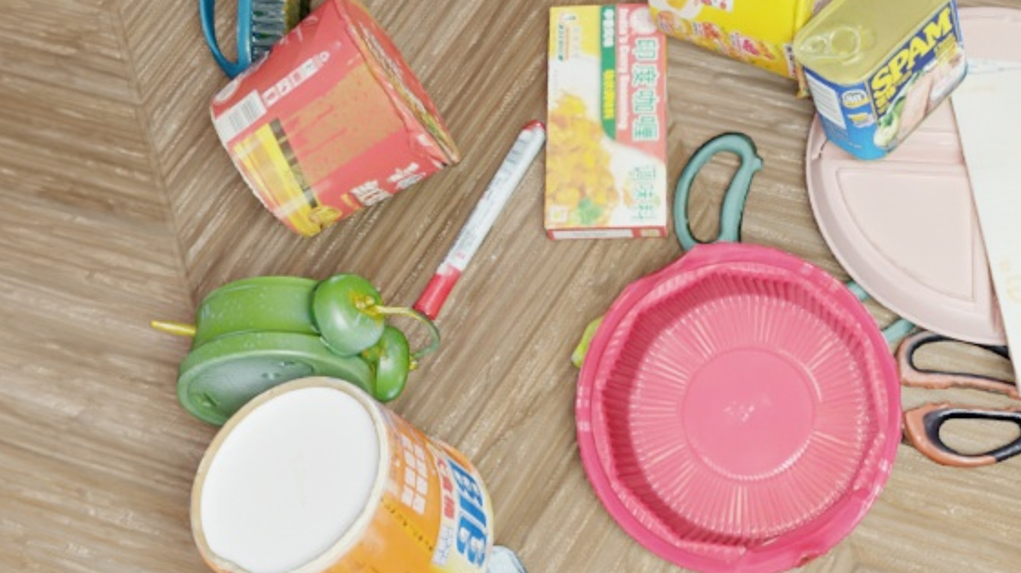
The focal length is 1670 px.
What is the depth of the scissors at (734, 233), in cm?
103.4
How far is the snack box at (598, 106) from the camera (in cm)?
107.8
